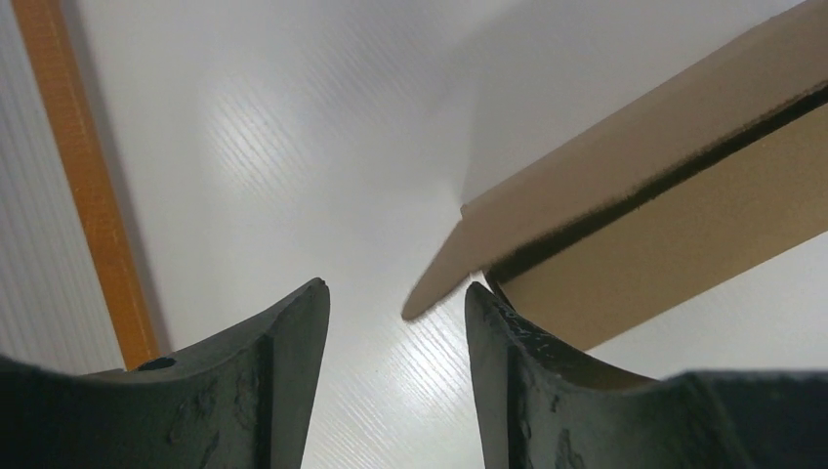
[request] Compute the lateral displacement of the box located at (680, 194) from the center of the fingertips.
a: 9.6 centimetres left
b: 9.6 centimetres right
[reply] b
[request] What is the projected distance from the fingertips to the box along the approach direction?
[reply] 2.1 centimetres.
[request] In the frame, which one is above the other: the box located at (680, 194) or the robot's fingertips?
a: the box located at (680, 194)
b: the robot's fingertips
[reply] a
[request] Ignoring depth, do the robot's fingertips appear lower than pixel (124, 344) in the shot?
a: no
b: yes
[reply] a
